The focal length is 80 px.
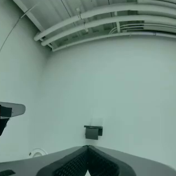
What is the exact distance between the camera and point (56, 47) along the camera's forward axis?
164.3cm

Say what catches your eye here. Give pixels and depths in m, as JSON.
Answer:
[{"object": "holder", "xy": [93, 130], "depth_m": 0.712}]

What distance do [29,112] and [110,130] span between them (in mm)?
1263

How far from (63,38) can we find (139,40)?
4.893ft

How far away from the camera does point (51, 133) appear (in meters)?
0.930

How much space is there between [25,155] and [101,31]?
2.557m

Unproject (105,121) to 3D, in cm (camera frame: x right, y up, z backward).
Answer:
(18.4, -34.3, -79.6)

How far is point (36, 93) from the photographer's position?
4.485ft

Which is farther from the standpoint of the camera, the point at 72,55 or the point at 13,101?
the point at 72,55

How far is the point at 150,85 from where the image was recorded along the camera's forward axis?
0.818 metres

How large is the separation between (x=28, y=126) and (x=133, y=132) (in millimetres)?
1479

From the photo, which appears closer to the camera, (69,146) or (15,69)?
(69,146)

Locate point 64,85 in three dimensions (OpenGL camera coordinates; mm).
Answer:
(-343, 38, -1200)

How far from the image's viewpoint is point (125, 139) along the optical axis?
654mm

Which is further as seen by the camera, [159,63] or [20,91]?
[20,91]

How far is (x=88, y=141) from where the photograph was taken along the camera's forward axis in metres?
0.752

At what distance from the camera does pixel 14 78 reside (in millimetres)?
1033

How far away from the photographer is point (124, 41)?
1254 millimetres
